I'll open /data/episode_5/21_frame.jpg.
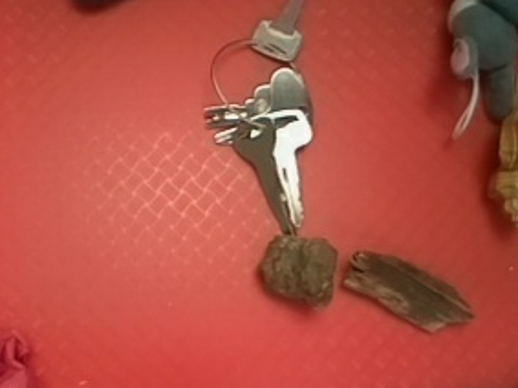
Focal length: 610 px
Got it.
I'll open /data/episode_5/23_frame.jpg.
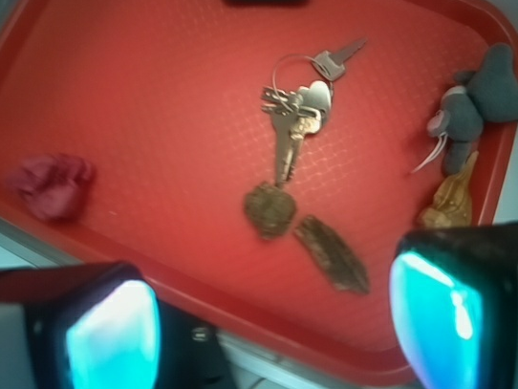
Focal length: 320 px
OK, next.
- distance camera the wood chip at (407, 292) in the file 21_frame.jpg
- approx. 28.7cm
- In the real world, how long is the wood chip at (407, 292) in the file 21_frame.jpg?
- approx. 6.5cm
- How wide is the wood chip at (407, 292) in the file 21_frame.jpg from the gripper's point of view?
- approx. 2.5cm
